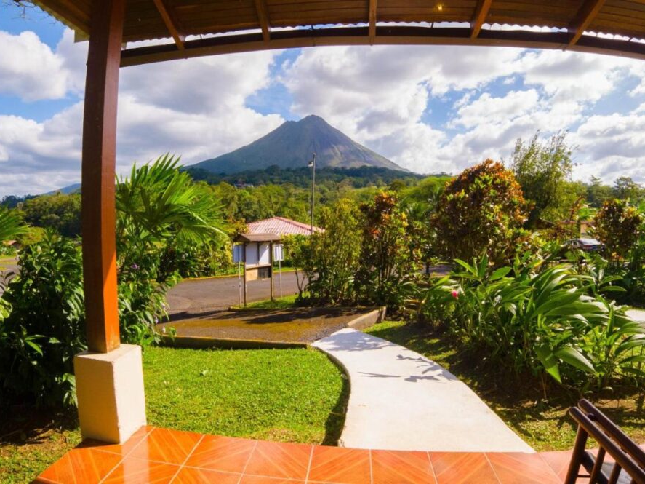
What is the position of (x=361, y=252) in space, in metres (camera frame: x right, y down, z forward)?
(0.90, 0.26, 8.97)

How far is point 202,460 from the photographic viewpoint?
2.24 meters

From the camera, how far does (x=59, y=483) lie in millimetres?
2028

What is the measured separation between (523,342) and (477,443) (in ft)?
5.11

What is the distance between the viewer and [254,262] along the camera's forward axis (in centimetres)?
1698

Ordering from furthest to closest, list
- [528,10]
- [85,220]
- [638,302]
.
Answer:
[638,302], [528,10], [85,220]

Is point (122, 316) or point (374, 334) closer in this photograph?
point (122, 316)

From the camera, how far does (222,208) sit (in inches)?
174

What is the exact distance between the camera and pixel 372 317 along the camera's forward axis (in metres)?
7.60

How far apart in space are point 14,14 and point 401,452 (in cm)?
386

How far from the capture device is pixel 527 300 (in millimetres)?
4075

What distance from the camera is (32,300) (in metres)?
3.02

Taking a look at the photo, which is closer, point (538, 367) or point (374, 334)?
point (538, 367)

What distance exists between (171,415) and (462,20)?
4.21 m

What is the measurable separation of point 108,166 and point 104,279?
2.31 feet

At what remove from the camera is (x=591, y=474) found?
1511 mm

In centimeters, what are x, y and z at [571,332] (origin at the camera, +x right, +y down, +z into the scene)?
(235, 85, 365)

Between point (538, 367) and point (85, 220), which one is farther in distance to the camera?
point (538, 367)

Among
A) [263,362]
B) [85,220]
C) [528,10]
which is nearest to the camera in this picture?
[85,220]

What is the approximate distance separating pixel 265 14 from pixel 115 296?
234 cm

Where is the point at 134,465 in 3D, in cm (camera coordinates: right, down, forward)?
(-109, 129, 219)

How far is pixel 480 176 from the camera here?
21.1 feet

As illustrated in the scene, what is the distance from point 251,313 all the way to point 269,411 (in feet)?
18.2
